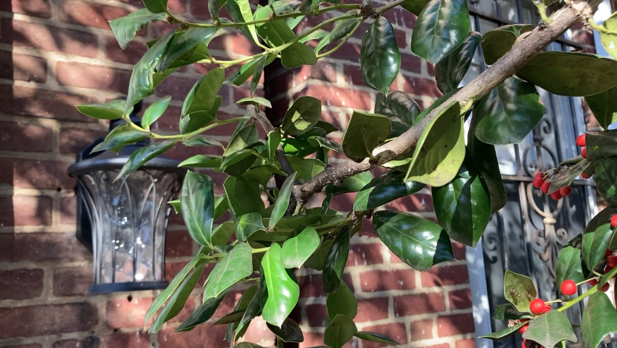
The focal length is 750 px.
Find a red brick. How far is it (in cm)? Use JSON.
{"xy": [92, 76], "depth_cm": 174.7}
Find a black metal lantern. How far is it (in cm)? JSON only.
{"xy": [124, 216], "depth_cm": 151.5}
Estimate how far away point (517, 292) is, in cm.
107.5
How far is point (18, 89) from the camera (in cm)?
166.1
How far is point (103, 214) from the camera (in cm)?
152.1
